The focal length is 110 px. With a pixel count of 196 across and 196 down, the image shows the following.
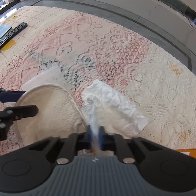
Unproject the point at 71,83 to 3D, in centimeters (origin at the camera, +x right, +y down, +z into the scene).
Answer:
(-5.1, -2.8, 21.8)

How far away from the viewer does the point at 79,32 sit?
0.27 metres

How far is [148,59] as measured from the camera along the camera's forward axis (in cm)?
26.1

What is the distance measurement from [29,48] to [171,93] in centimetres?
37.9

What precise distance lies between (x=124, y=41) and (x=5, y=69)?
0.33 meters

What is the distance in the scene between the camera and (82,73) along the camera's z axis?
227mm

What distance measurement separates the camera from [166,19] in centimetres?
89.5

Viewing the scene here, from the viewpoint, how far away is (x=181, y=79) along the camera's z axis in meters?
0.26

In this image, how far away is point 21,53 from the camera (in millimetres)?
235

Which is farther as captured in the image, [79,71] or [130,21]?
[130,21]

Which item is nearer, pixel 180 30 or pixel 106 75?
pixel 106 75

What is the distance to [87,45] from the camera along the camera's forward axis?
0.834 feet

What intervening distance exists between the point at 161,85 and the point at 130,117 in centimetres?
15.5

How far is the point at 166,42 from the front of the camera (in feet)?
3.09

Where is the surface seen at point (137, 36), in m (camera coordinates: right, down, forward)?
(0.120, -0.183, 0.290)

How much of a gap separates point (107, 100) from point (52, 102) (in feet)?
0.26

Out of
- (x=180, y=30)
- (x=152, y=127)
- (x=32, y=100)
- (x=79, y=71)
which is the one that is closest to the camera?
(x=32, y=100)
